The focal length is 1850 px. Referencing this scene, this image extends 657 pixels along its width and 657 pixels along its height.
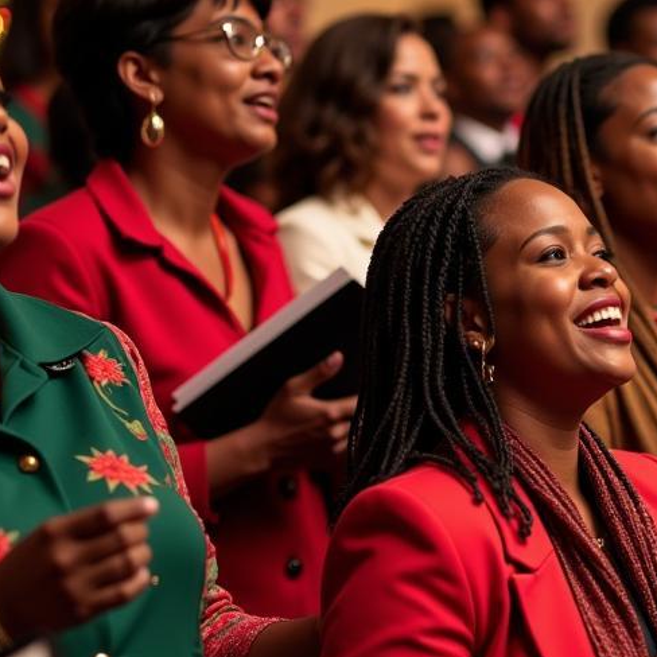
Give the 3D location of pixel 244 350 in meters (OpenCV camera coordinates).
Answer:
(-0.11, 0.03, 2.41)

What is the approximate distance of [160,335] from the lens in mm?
2669

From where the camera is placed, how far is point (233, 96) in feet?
9.09

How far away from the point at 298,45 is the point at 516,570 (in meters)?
3.45

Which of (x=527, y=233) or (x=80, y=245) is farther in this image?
(x=80, y=245)

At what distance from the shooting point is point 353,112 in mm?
3223

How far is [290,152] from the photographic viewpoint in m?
3.25

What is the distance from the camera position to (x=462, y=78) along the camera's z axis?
204 inches

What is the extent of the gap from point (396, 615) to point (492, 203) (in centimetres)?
48

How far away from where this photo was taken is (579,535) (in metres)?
1.87

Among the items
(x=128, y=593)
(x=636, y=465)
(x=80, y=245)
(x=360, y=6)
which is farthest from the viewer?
(x=360, y=6)

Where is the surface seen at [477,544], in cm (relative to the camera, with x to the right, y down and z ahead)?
(14, 21, 177)

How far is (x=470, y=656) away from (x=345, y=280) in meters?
0.68

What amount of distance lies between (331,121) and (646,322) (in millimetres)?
772

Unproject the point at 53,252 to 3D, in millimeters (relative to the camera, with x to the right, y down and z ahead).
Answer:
(-391, -108, 2640)

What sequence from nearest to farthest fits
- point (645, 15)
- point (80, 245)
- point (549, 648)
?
point (549, 648), point (80, 245), point (645, 15)

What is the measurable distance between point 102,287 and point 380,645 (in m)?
1.08

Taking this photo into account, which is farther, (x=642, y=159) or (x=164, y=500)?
(x=642, y=159)

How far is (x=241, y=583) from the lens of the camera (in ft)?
8.54

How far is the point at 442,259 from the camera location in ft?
6.40

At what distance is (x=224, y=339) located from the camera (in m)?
2.72

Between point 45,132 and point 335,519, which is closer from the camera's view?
point 335,519

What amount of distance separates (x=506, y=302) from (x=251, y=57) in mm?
996
